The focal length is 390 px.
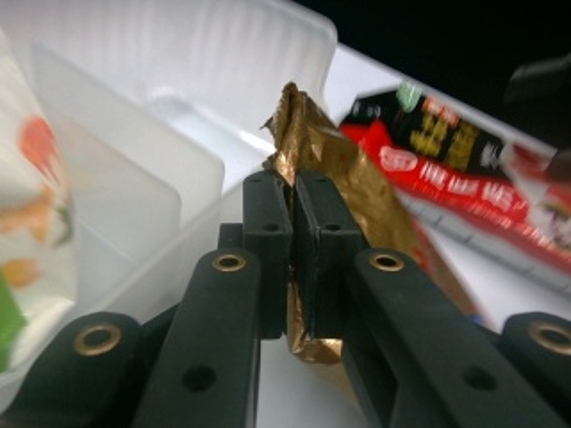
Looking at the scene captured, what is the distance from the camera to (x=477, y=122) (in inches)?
13.74

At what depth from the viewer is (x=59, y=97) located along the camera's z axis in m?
0.188

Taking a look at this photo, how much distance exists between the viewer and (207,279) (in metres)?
0.069

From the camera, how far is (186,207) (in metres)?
0.173

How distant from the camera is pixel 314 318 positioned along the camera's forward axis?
8.5 cm

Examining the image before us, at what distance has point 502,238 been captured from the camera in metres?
0.247

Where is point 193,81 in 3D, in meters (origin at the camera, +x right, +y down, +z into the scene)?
(-0.068, -0.099, 0.284)

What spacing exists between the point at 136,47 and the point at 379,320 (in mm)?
258

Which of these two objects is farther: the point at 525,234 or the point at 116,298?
the point at 525,234

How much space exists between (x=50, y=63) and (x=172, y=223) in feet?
0.360

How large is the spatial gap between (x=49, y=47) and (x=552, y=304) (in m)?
0.331

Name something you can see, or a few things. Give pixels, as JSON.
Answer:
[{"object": "crumpled gold foil", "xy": [300, 161]}, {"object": "clear plastic bin", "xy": [148, 168]}]

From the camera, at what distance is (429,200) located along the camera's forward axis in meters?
0.256

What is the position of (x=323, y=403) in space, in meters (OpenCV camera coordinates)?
(0.016, 0.082, 0.169)

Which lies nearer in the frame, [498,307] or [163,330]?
[163,330]

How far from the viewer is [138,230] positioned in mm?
167

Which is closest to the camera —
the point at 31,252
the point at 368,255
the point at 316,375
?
the point at 368,255

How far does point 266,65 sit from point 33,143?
0.534 ft
